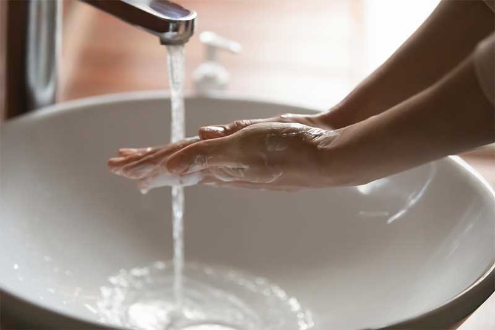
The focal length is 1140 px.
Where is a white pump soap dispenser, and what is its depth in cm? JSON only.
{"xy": [211, 65], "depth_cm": 134.9}
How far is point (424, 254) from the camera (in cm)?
101.5
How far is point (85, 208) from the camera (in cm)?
110.4
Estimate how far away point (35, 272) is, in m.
0.998
